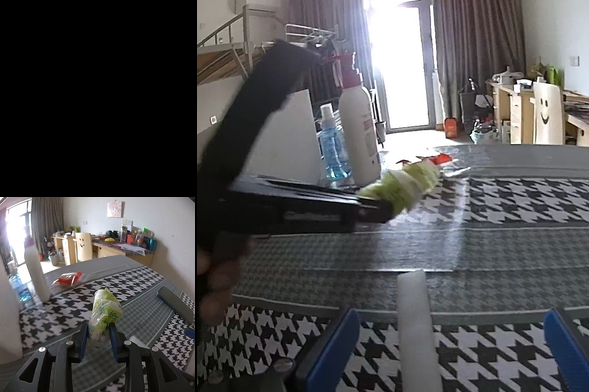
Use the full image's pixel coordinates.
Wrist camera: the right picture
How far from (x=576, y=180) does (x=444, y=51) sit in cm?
353.8

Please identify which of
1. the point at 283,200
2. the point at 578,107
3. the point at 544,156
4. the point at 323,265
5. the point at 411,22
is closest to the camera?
the point at 283,200

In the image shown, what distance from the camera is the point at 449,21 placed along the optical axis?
3.031 metres

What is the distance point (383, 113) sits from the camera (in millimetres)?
3876

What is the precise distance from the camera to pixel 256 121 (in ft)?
0.377

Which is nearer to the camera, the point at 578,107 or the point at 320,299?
the point at 320,299

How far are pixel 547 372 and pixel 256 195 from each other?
17.9 centimetres

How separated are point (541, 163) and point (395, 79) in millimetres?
3722

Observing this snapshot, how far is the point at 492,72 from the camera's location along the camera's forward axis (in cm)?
320.2

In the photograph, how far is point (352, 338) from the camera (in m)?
0.102

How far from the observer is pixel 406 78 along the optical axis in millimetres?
3658

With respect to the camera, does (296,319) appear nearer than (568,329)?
No

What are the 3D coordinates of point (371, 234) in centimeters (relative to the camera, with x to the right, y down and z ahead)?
(-2.3, 3.9, 28.0)

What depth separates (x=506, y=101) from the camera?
2.282 m

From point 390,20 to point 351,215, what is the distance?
4099 millimetres

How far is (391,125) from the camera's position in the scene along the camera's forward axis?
4.003 meters

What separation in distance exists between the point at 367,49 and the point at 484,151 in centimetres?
360.4

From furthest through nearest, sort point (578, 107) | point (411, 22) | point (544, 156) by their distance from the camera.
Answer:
point (411, 22) > point (578, 107) > point (544, 156)

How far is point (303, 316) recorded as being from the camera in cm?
19.2

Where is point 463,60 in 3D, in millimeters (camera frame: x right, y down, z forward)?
(842, -1879, 3218)

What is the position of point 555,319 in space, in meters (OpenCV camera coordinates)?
(0.065, 0.050, 0.086)

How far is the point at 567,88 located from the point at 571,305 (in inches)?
94.04

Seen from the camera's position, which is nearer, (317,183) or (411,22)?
(317,183)
